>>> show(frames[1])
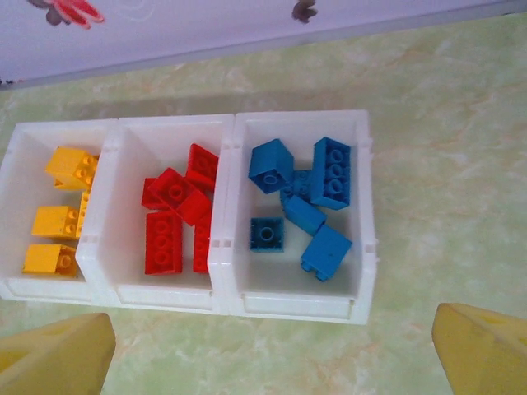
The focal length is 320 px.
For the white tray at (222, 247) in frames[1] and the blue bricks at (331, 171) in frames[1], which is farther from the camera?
blue bricks

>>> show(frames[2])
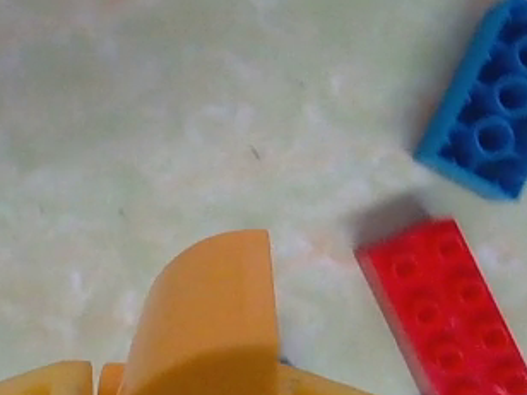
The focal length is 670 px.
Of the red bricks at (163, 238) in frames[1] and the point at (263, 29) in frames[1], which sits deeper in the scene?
point at (263, 29) in frames[1]

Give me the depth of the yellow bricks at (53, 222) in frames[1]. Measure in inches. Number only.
14

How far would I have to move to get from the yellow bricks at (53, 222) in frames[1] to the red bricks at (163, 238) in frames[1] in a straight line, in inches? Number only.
5

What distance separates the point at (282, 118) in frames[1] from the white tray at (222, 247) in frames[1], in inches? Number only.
5

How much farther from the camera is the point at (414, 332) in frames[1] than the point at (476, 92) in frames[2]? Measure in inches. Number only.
2

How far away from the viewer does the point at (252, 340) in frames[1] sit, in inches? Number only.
12

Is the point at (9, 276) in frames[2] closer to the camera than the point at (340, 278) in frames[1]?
Yes

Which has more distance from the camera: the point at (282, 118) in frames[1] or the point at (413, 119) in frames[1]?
point at (413, 119) in frames[1]

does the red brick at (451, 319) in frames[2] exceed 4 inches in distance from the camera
Yes

